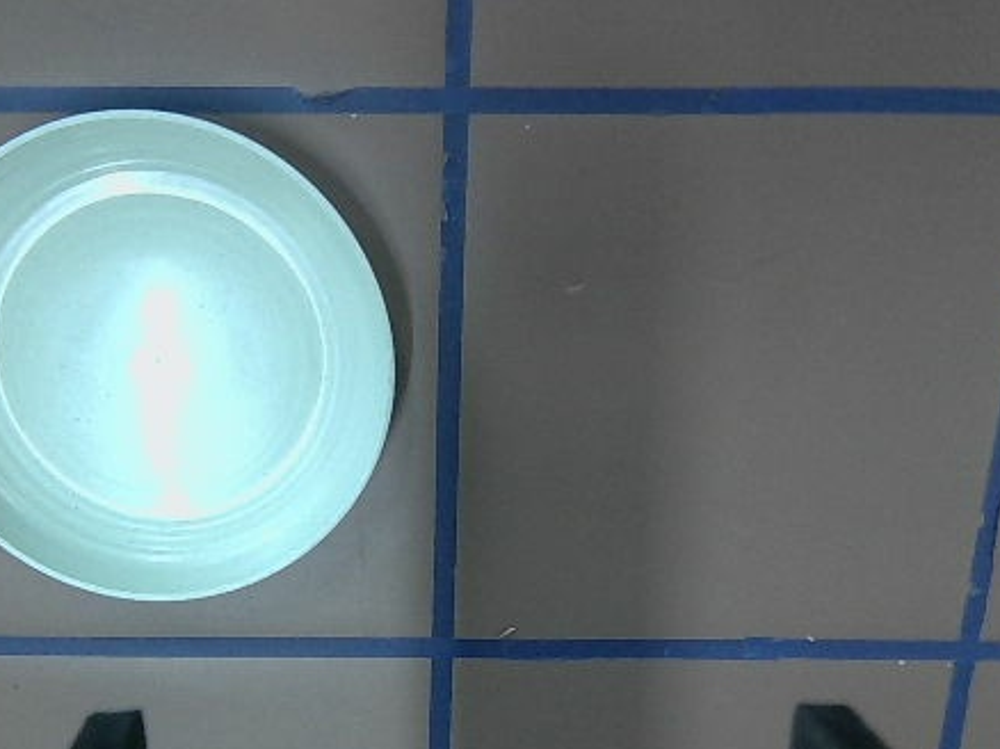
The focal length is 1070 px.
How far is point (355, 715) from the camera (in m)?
0.50
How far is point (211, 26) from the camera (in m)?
0.41
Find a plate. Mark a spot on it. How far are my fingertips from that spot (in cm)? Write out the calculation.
Where the fingertips would meet: at (467, 729), depth ≈ 15.9 cm
Plate: at (147, 341), depth ≈ 44.3 cm
Ahead = object depth − fingertip depth = 44.3 − 15.9 = 28.4 cm
Right of the fingertips ≈ -11.2 cm
Down from the fingertips ≈ -9.2 cm
Straight-line distance = √(ahead² + right² + down²) = √(28.4² + (-11.2)² + (-9.2)²) = 31.9 cm
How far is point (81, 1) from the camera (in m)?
0.41
